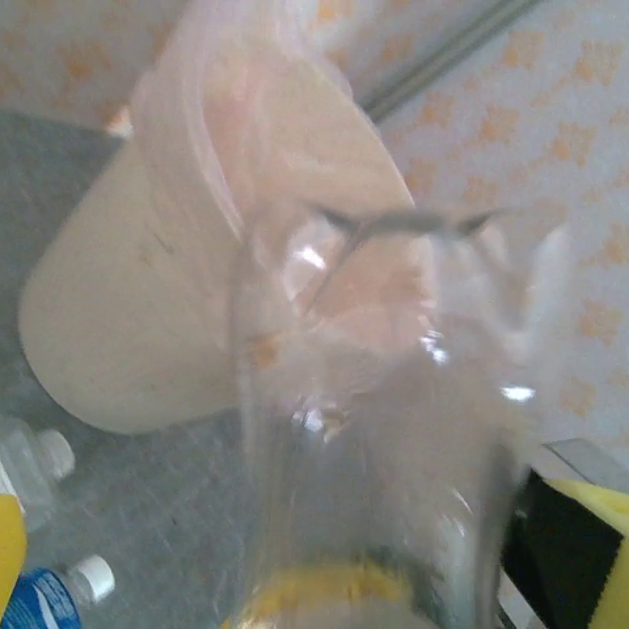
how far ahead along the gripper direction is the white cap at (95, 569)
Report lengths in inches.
approximately 8.0 inches
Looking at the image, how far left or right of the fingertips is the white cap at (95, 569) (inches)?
left by 5.5 inches
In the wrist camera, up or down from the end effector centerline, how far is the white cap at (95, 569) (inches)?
down by 11.1 inches
